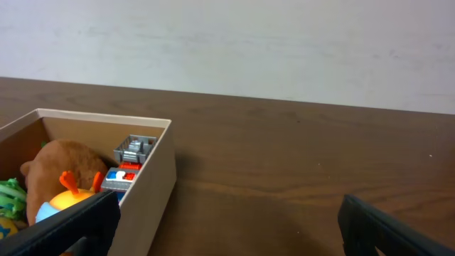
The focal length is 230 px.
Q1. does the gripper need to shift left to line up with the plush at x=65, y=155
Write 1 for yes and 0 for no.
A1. 1

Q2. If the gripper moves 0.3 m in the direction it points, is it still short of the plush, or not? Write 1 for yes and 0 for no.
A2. 0

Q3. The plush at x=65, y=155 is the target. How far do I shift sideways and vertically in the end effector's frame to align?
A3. left: 0.171 m and down: 0.057 m

